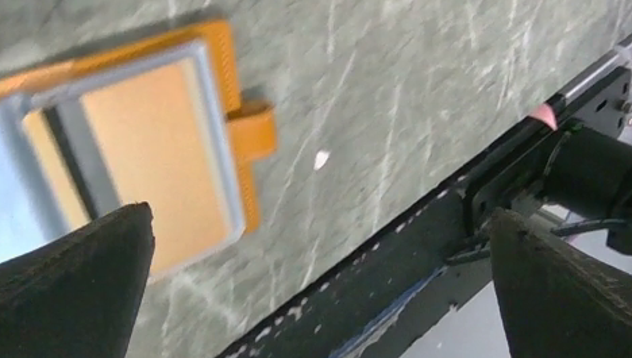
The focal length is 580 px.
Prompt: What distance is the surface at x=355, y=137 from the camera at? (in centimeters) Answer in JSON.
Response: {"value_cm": 30.3}

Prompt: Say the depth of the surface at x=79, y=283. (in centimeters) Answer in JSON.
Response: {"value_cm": 11.2}

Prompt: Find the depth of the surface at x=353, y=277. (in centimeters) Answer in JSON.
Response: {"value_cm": 35.3}

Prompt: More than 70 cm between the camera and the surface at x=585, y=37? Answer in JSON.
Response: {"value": false}

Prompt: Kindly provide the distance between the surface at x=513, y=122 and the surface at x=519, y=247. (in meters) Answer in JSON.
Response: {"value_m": 0.291}

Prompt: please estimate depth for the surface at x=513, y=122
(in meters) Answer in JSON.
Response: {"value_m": 0.394}

